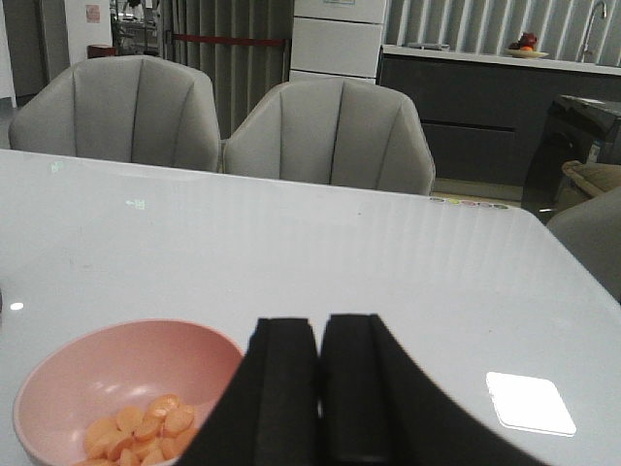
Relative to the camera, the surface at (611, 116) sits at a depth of 1598 millimetres.
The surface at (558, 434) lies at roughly 366 millimetres from the camera.
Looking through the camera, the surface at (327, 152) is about 1168 millimetres away.
